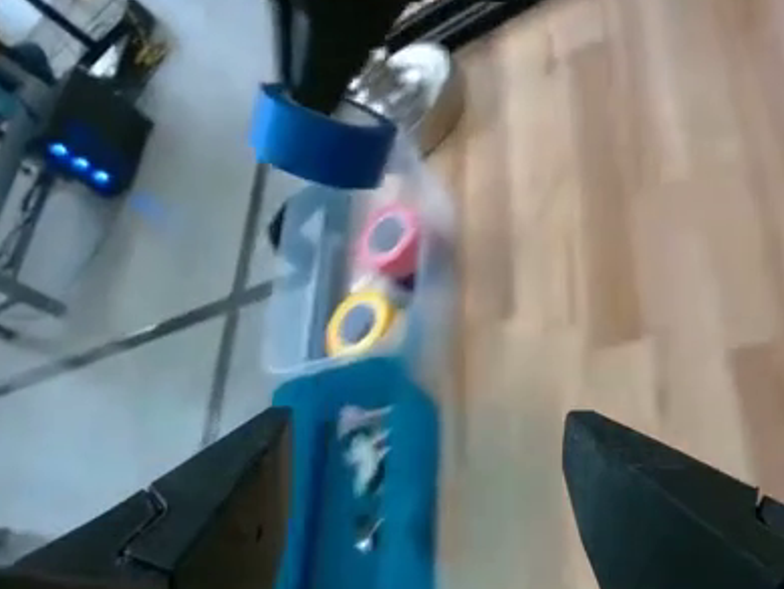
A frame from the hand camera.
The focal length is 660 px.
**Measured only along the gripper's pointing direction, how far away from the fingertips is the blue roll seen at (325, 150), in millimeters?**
Something like 181 mm.

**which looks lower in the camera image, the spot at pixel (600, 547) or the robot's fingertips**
In the camera image, the spot at pixel (600, 547) appears lower than the robot's fingertips.

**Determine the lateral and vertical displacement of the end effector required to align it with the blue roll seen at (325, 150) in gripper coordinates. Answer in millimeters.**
Shift 31 mm to the left and 37 mm up.

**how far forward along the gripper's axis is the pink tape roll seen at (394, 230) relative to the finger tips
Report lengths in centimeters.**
It's 44.4 cm.

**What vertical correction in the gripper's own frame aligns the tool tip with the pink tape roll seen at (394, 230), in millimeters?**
The gripper should go 46 mm down.

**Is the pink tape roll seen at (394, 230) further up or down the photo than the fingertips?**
The pink tape roll seen at (394, 230) is further up in the photo.

